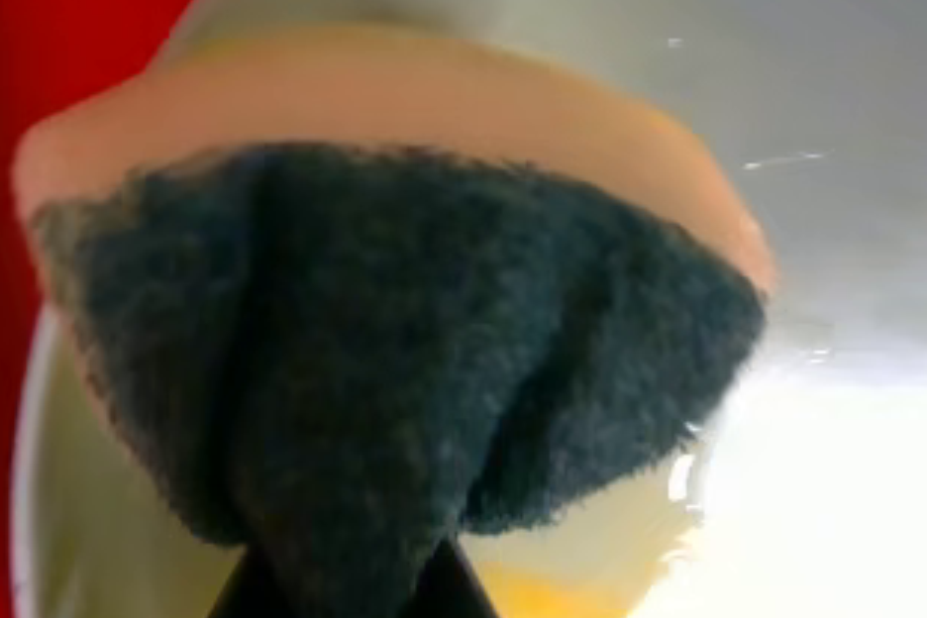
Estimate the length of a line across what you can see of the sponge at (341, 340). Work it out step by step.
Real span ≈ 6.1 cm
Endpoints: (147, 467), (673, 125)
Span in pixels = sqrt((673 - 147)^2 + (467 - 125)^2) = 627 px
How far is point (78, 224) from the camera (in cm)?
8.5
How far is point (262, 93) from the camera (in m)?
0.086
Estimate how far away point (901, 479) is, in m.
0.113
